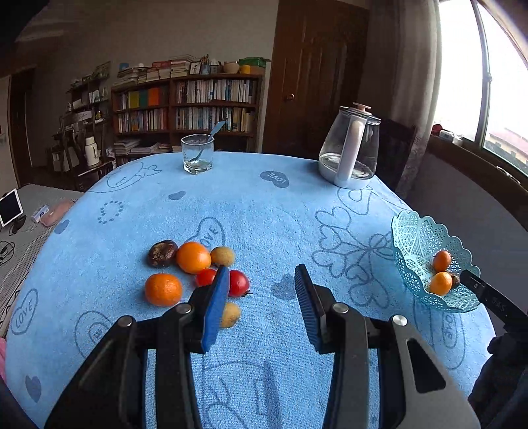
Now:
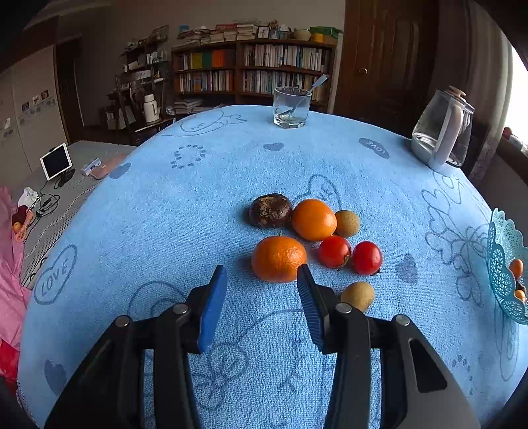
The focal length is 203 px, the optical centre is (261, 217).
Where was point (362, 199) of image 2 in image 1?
[246, 232]
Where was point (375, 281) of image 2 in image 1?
[248, 301]
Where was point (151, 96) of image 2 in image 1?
[91, 138]
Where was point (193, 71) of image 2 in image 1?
[131, 110]
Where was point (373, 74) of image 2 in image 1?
[300, 98]
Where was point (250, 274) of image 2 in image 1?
[147, 302]
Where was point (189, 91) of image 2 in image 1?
[127, 131]
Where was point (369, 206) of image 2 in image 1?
[252, 238]
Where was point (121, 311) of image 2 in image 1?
[71, 333]
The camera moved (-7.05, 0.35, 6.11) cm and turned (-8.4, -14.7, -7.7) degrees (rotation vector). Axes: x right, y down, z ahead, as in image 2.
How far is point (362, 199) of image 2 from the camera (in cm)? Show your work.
In image 1: (246, 232)
Lens distortion: too large to triangulate
Depth by eye: about 22.8 cm
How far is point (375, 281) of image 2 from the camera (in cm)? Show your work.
In image 1: (248, 301)
Lens distortion: too large to triangulate
Depth by eye: about 15.3 cm
